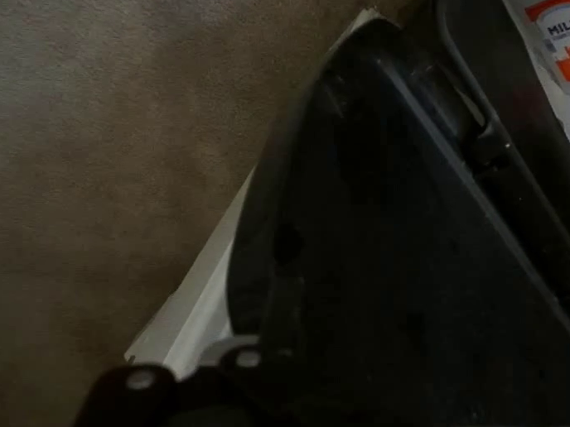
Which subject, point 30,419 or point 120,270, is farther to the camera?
point 30,419

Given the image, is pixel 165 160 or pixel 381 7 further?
pixel 165 160

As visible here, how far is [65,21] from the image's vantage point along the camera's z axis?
1.040 metres

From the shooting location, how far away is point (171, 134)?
110.3cm

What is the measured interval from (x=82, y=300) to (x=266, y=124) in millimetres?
630

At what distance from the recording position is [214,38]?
991mm

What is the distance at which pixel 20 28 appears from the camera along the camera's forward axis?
106.8 cm

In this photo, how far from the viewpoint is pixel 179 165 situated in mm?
1133

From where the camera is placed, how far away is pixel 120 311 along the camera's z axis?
1375 mm

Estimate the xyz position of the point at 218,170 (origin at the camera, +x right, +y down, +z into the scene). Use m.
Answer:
(-0.117, -0.077, 1.117)

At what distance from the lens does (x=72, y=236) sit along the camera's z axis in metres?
1.285

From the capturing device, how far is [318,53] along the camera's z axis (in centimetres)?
96.5

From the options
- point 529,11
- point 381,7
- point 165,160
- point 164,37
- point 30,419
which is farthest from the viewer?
point 30,419

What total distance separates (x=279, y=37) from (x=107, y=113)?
1.141 feet

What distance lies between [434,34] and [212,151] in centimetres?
78.1

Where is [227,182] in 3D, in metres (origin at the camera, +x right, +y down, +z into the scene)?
(-0.102, -0.056, 1.128)

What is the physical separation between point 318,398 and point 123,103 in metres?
1.058

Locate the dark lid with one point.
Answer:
[394,237]
